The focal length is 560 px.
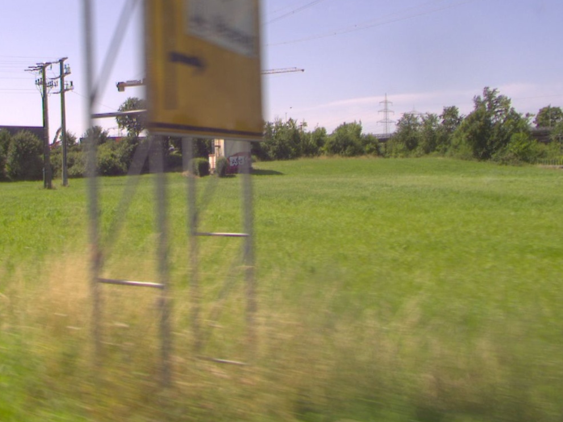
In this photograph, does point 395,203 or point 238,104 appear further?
point 395,203

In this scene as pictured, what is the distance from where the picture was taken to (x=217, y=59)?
12.4 feet

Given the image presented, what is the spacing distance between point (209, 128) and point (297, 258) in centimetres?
1273

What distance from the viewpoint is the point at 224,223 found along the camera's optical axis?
2389 centimetres

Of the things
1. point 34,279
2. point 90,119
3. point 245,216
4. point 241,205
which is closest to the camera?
point 90,119

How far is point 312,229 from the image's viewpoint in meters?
21.6

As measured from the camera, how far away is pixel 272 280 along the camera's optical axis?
12805 mm

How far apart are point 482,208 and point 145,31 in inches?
1109

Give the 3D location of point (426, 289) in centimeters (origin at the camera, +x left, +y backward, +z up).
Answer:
(-281, -1187, -149)

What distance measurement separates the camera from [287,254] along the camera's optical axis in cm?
1701

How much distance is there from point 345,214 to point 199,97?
79.1 ft

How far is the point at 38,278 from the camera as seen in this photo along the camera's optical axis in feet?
41.5

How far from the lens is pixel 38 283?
12.1 m

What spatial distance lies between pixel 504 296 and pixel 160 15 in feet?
32.7

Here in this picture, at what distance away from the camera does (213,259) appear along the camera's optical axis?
14.6 metres

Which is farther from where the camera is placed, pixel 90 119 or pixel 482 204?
pixel 482 204

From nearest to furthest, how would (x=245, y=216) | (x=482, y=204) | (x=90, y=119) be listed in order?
(x=90, y=119) < (x=245, y=216) < (x=482, y=204)

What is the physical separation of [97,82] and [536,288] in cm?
1100

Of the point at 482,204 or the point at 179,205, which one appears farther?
the point at 179,205

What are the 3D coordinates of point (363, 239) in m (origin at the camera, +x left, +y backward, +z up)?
(-2.67, -19.55, -0.88)

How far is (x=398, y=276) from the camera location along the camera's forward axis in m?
13.9

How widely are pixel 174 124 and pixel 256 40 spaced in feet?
5.04

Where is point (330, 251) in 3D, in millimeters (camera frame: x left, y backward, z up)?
(-1389, -17269, -1164)
